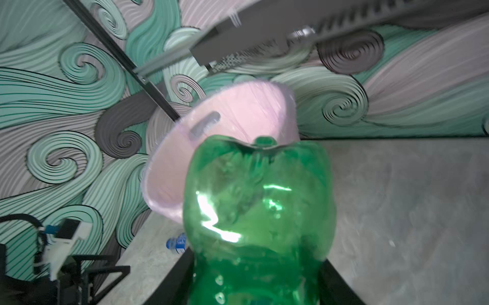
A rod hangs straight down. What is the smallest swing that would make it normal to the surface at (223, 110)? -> About 88 deg.
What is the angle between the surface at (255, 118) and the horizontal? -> About 85 deg.
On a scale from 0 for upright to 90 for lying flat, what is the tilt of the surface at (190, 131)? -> About 1 deg.
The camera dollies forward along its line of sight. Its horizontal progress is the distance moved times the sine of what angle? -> About 51 deg.
